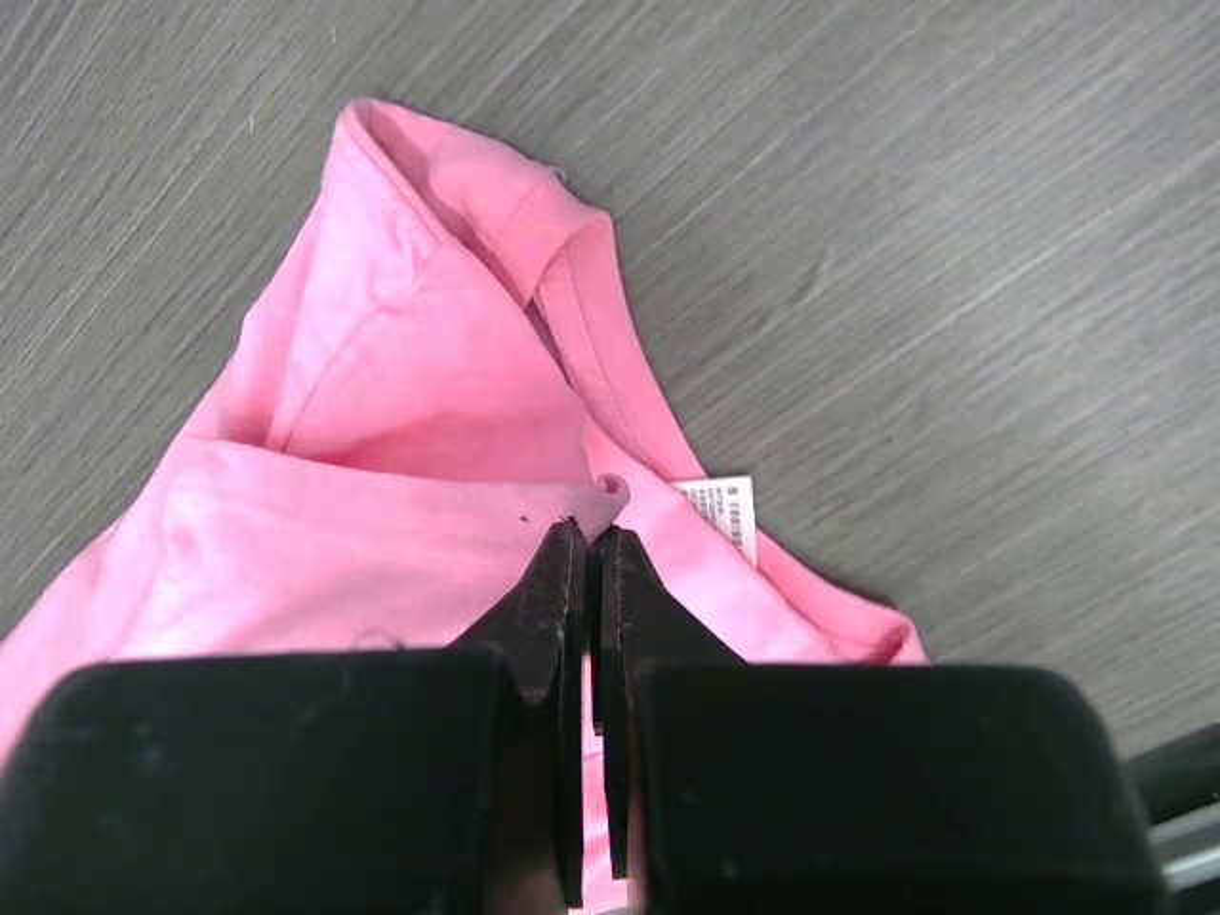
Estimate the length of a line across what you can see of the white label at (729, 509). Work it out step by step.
True size ≈ 1.7 cm
Edges: (714, 525), (752, 487)
Size in the image = sqrt((752 - 714)^2 + (525 - 487)^2) = 54 px
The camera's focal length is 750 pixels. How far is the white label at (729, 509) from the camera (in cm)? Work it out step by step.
Depth = focal length * true size / size in the image = 750 * 1.7 / 54 = 23.6 cm
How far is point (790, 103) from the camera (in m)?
0.203
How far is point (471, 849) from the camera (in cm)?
3.5
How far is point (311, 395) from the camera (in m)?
0.229
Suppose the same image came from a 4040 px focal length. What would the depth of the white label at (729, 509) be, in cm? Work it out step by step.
Depth = focal length * true size / size in the image = 4040 * 1.7 / 54 = 127.2 cm
